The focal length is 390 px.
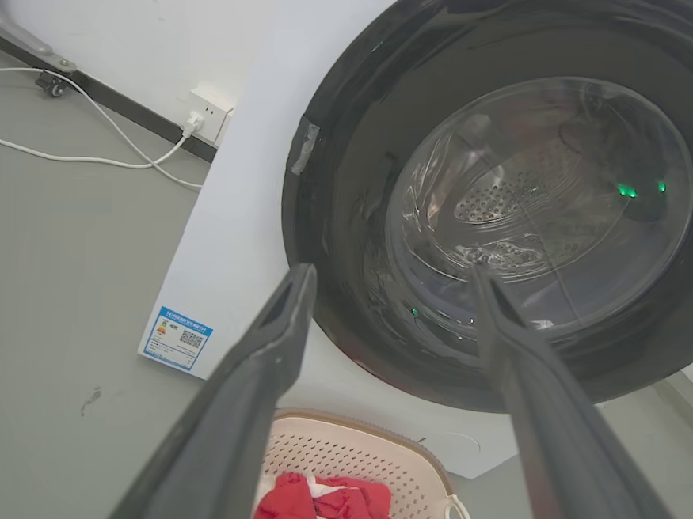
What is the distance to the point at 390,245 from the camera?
0.420 meters

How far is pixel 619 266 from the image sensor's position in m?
0.407

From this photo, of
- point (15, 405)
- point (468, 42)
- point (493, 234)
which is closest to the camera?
point (468, 42)

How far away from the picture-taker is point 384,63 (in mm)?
298

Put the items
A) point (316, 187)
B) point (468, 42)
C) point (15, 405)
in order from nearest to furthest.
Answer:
point (468, 42) < point (316, 187) < point (15, 405)

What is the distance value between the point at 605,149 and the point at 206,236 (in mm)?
430

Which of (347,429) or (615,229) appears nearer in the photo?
(615,229)

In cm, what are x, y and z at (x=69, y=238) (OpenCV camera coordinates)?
(-48.1, -3.7, 73.2)

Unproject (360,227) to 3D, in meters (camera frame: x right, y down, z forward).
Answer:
(0.015, -0.033, 0.394)

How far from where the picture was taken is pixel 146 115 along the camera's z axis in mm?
1050

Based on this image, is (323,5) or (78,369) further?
(78,369)

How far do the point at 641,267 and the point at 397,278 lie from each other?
272 millimetres

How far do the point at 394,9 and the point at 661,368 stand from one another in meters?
0.472

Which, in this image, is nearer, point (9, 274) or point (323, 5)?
point (323, 5)

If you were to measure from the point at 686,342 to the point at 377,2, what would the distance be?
470mm

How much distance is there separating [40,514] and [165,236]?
0.507 metres

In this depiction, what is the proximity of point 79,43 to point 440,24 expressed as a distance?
1.035 meters

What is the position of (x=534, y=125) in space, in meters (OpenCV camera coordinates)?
(0.183, -0.132, 0.354)

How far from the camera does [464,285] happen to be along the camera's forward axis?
1.554 ft

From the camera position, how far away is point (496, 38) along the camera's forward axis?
28.3cm

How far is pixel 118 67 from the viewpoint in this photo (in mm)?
985

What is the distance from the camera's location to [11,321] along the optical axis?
0.587 metres

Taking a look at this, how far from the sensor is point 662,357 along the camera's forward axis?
0.399 m
